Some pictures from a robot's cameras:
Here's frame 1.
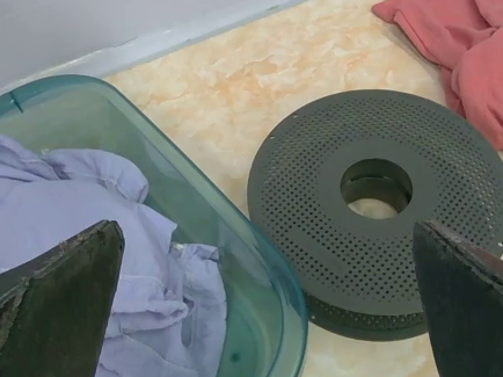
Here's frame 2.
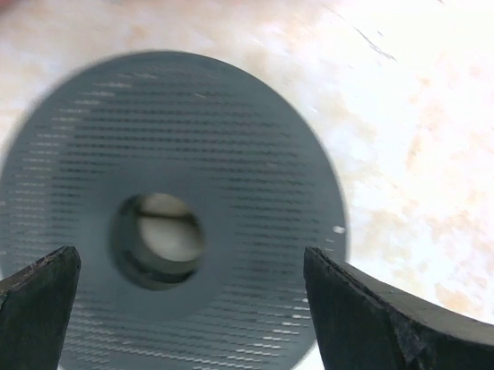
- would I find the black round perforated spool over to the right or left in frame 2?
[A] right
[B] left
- [B]
